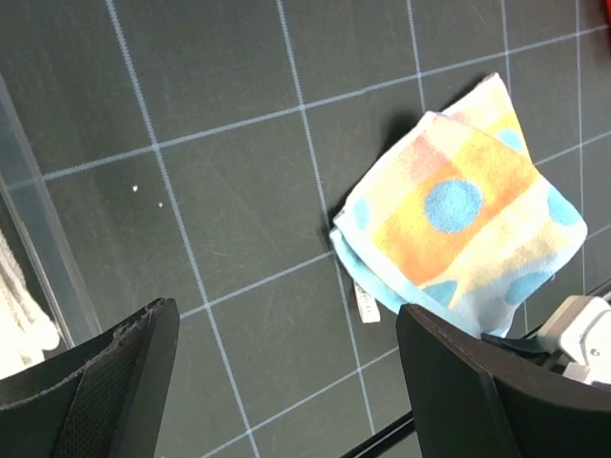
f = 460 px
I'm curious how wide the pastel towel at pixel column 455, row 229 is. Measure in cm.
approximately 15.9 cm
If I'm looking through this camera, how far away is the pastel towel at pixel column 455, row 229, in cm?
approximately 36.0 cm
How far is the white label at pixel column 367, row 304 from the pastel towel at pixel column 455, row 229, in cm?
approximately 9.1 cm
